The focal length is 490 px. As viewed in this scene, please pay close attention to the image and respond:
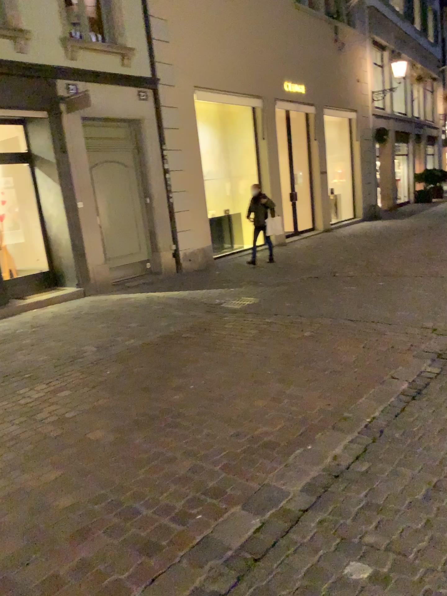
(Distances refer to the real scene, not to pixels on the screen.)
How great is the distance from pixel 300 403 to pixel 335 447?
60 cm

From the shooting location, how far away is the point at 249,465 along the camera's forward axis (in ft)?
8.23

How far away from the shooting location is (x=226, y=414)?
3.12 metres

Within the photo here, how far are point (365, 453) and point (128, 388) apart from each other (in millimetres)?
1883

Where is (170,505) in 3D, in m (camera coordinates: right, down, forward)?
(-0.24, 0.97, 2.24)

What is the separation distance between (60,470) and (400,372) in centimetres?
237

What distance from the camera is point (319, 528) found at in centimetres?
199

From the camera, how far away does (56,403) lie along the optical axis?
142 inches

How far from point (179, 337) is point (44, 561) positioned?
307 centimetres

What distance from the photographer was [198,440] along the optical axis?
2.82 meters

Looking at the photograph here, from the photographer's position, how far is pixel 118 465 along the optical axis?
2623mm

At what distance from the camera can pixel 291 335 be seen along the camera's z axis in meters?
4.57

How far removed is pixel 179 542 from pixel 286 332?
2.83 meters

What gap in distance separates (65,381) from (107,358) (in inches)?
22.4

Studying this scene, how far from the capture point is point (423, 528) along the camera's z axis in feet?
6.30

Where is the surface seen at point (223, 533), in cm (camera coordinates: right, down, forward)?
(0, 100, 203)

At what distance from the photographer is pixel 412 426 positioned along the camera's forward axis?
276cm

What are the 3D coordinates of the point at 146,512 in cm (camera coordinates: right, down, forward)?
(-34, 99, 221)
